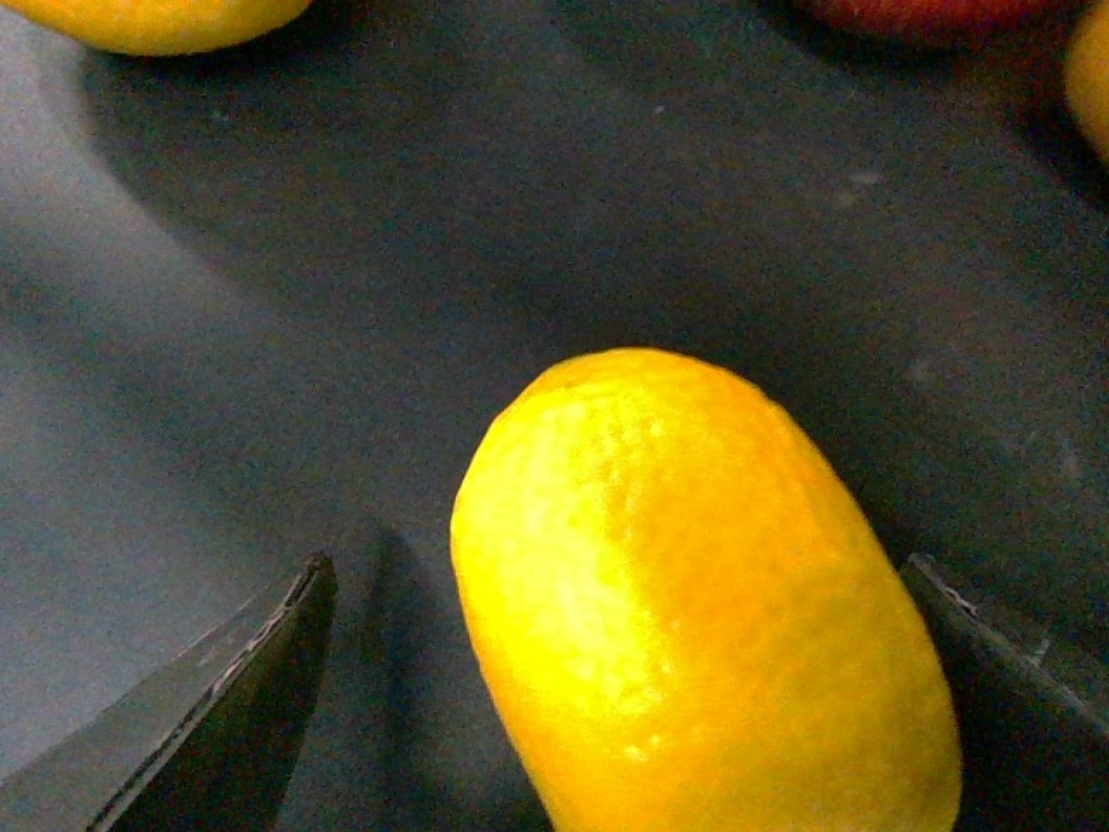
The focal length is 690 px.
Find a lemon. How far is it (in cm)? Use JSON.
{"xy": [693, 591], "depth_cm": 7.4}
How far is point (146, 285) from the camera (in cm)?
14.0
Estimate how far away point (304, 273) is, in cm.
14.3
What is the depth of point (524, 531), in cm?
8.0
